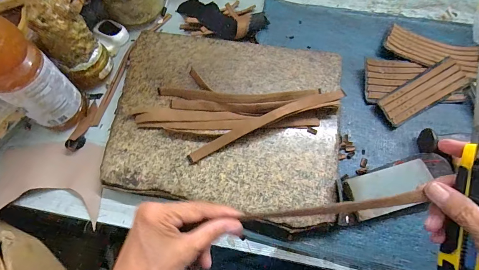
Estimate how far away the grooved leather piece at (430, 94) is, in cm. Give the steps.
Opposite edges: (390, 124), (476, 70)
True span ~ 15.1 cm
Span in the image = sqrt((476 - 390)**2 + (124 - 70)**2) = 102 px
Focal length ~ 270 px
Depth = focal length * true span / span in the image = 270 * 15.1 / 102 = 40.0 cm
